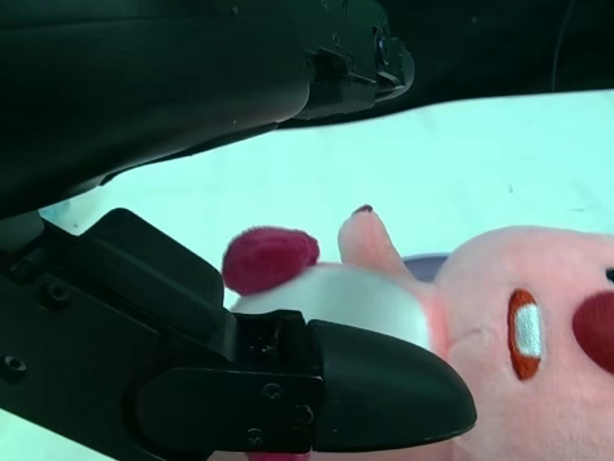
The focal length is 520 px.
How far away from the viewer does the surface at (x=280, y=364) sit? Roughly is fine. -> 10 cm
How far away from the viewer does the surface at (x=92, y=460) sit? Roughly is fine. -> 23 cm
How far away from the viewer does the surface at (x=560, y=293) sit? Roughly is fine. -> 15 cm
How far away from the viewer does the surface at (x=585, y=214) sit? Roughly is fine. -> 34 cm
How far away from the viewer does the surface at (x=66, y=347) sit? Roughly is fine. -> 9 cm
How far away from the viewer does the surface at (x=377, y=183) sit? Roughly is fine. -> 39 cm
